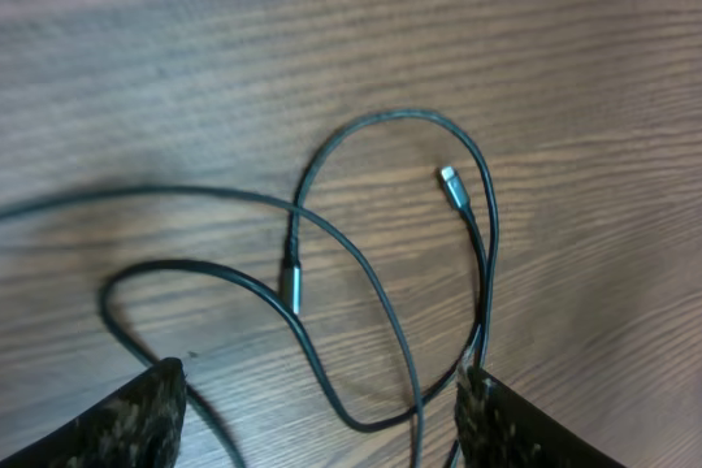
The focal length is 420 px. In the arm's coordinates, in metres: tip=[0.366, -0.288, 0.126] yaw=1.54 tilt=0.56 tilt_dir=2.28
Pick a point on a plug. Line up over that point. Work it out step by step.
Plug: pixel (289, 286)
Spot straight below the gripper: (216, 280)
Gap right in the image ≈ 0.037 m
Gap up in the image ≈ -0.006 m
Image right, in the arm's axes = (cos(yaw), sin(yaw)) = (cos(1.54), sin(1.54)) = (0.031, 1.000)
Image up, in the arm's axes = (-sin(yaw), cos(yaw)) = (-1.000, 0.031)
Move = gap right · image right + gap up · image up = 0.037 · (0.031, 1.000) + (-0.006) · (-1.000, 0.031) = (0.007, 0.037) m
Goal = tip + move = (0.366, -0.288) + (0.007, 0.037) = (0.373, -0.251) m
Distance to move = √(0.007² + 0.037²) = 0.038 m
Lined up already (within 0.02 m)? 0.038 ≥ 0.02, so no
